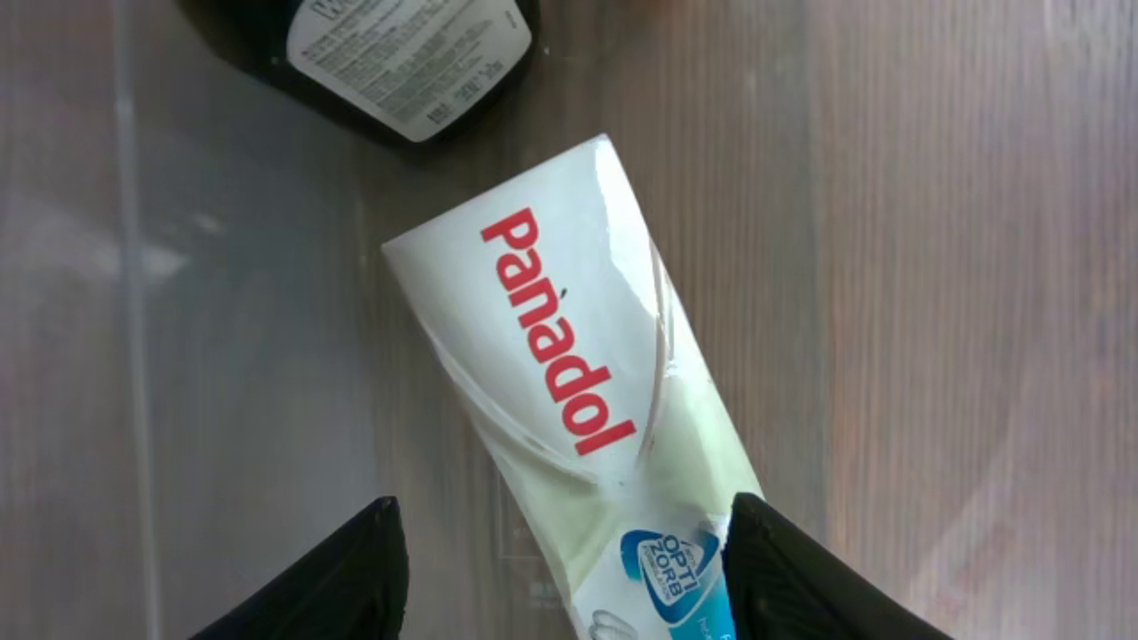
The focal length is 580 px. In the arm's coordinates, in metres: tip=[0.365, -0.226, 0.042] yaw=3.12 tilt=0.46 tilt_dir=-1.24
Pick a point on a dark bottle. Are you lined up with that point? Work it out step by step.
Dark bottle: at (400, 64)
Going straight down, the gripper lands at: (575, 504)
Gap right in the image ≈ -0.032 m
Gap up in the image ≈ 0.079 m
Image right, in the arm's axes = (cos(yaw), sin(yaw)) = (cos(3.12), sin(3.12)) = (-1.000, 0.022)
Image up, in the arm's axes = (-sin(yaw), cos(yaw)) = (-0.022, -1.000)
Move = gap right * image right + gap up * image up = -0.032 * (-1.000, 0.022) + 0.079 * (-0.022, -1.000) = (0.030, -0.080) m
New position = tip + move = (0.365, -0.226) + (0.030, -0.080) = (0.395, -0.306) m
Length of the move = sqrt(0.030^2 + (-0.080)^2) = 0.085 m
Lined up (within 0.02 m)? 0.085 >= 0.02, so no
